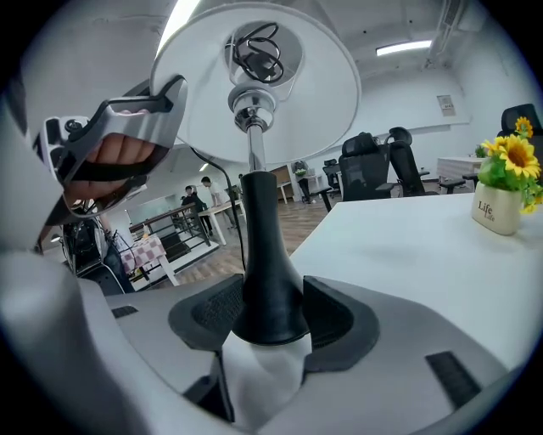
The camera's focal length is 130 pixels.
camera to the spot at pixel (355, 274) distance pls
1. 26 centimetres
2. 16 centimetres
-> 2
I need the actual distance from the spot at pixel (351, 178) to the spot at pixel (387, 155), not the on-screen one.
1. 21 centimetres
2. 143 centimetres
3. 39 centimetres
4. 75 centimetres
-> 3
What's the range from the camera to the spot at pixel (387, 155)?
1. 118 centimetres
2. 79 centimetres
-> 2
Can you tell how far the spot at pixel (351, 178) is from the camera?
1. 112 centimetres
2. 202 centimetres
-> 1
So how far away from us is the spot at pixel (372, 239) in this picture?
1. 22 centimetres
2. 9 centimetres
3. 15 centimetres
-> 1
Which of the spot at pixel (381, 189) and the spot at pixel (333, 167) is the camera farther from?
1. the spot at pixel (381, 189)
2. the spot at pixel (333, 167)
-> 2
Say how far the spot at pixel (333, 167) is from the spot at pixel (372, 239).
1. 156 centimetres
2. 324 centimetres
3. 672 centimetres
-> 2
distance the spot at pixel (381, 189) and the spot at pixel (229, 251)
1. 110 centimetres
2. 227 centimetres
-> 2
